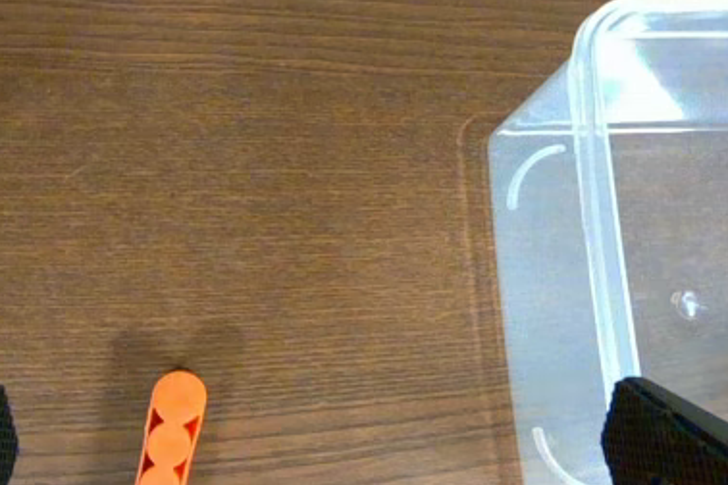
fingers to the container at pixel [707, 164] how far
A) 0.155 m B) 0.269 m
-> B) 0.269 m
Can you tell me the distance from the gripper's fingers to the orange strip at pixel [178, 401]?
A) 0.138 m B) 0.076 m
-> A) 0.138 m
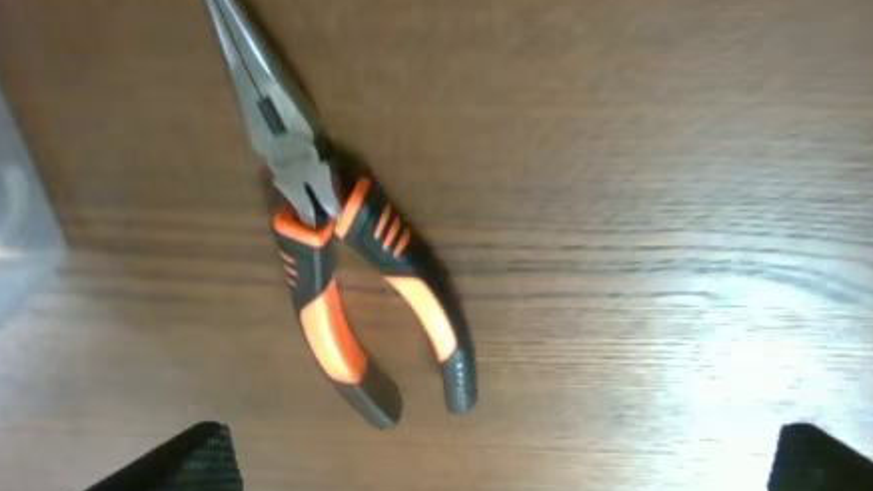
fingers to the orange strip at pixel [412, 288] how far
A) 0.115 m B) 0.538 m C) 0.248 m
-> A) 0.115 m
